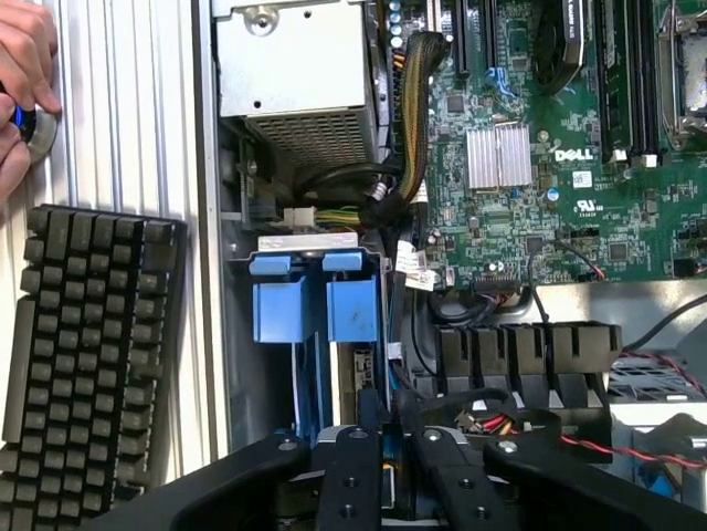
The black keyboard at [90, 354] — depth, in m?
Around 0.334 meters.
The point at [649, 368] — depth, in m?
Around 0.295 meters.
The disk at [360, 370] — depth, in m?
Around 0.195 meters.
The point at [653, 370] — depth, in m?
Around 0.291 meters.
